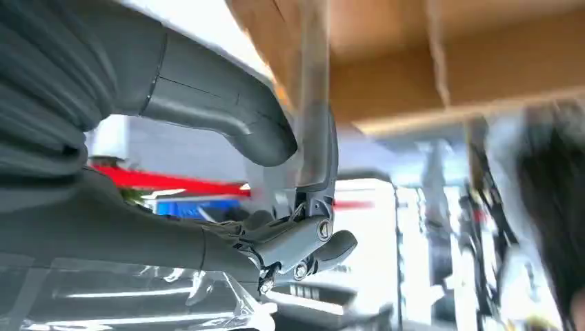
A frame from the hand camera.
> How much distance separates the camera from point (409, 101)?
roughly 8.2 inches
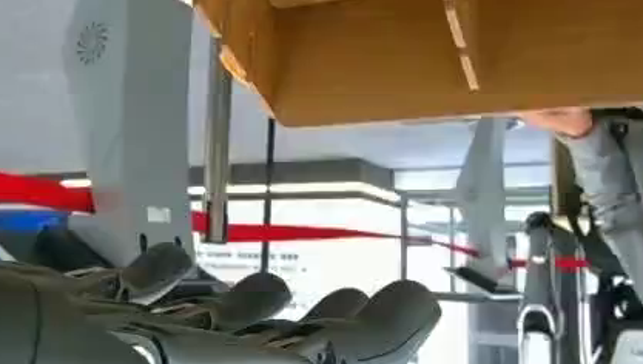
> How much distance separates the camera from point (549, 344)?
roughly 74.3 inches
